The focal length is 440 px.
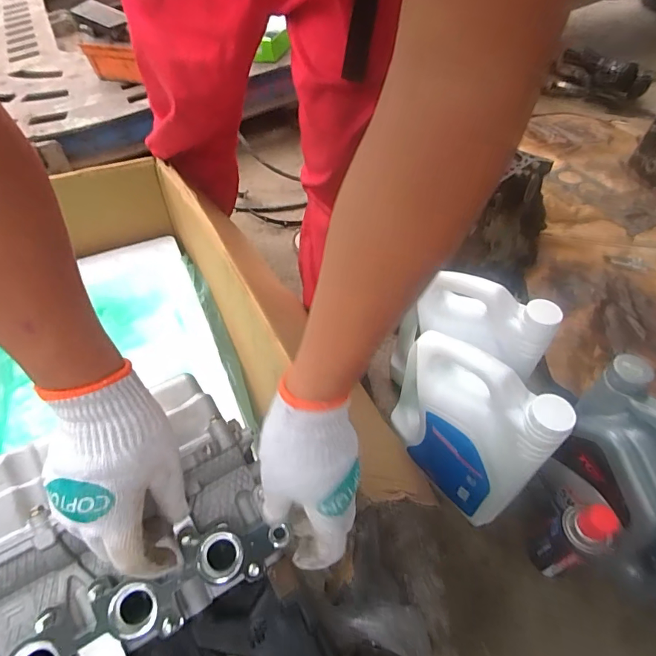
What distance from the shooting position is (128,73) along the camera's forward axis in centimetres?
133.2

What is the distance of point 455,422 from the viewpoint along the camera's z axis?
576 millimetres

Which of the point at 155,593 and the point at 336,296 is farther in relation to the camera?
the point at 155,593

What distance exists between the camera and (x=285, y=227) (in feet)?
3.863

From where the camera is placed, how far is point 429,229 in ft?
0.828

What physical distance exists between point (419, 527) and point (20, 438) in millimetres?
631

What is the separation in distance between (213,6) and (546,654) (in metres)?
0.888

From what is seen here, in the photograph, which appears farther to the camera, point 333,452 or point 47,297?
point 333,452

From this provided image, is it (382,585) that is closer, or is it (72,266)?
(72,266)

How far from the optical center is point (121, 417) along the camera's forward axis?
12.55 inches

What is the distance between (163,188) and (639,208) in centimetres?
127.5

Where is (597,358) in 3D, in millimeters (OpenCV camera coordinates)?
(525, 59, 844)

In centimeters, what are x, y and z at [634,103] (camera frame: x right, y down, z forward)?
(120.9, -88.4, 170.3)

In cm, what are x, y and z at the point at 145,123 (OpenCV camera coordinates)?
(-53.2, -59.8, 128.9)

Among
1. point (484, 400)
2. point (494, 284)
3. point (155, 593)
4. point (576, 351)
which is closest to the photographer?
point (155, 593)

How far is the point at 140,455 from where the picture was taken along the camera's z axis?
32.1 cm

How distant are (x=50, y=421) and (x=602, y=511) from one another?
777 mm

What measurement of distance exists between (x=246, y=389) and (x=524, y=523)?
485mm

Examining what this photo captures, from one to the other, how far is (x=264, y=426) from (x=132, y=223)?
0.641 m

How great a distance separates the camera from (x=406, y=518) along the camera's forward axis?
2.345 ft

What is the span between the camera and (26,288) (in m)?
0.273

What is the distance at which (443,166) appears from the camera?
0.236 m

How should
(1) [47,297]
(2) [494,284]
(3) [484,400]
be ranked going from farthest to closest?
(2) [494,284] > (3) [484,400] > (1) [47,297]
